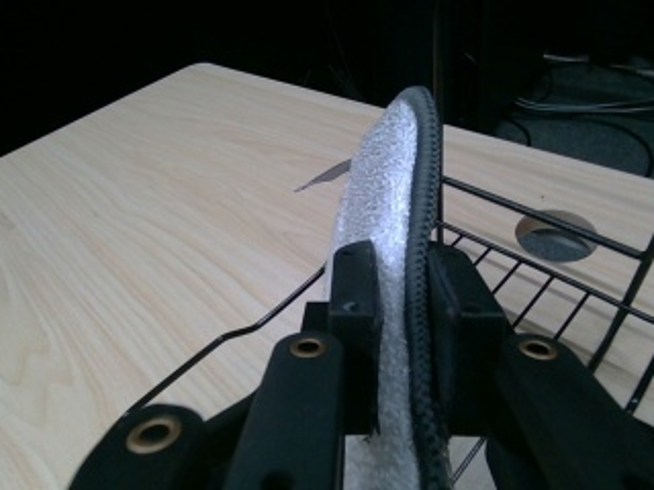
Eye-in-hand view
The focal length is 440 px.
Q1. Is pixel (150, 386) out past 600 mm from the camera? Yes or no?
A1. No.

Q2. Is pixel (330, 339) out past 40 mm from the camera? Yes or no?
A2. Yes.

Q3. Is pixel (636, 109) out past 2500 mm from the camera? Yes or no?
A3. No.

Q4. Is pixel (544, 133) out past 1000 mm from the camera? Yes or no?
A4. Yes.

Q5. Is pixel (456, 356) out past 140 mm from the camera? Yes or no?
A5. No.

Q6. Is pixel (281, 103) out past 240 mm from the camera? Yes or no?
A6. Yes.

